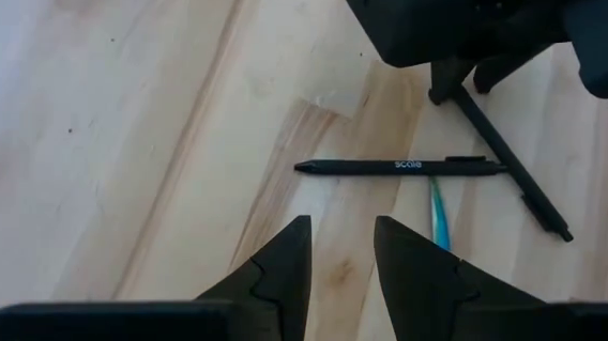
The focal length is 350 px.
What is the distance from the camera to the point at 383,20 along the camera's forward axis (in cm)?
14.5

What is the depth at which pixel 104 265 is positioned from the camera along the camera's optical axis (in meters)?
0.203

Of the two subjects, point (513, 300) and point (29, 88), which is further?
point (29, 88)

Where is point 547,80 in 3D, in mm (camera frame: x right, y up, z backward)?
(193, 71, -266)

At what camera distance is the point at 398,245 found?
0.083 m

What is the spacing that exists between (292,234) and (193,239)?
141 mm

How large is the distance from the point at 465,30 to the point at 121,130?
200mm

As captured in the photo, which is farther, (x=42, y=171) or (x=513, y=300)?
(x=42, y=171)

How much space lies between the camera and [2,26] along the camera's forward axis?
0.221 meters

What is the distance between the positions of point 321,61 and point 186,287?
172mm

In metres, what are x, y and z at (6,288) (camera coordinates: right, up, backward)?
(-0.165, -0.065, -0.195)

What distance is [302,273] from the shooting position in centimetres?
7.8

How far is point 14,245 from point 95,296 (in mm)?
54

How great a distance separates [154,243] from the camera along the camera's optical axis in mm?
209

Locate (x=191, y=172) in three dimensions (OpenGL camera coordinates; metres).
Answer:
(-0.071, -0.001, -0.219)

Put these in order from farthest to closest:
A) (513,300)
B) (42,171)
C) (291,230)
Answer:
(42,171), (291,230), (513,300)

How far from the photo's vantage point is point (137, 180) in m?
0.214

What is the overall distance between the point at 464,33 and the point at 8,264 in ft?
0.870

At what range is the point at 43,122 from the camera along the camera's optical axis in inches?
8.40

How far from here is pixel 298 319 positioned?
0.075 m

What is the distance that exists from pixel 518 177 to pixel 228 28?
0.230 meters

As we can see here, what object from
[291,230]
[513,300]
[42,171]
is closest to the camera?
[513,300]
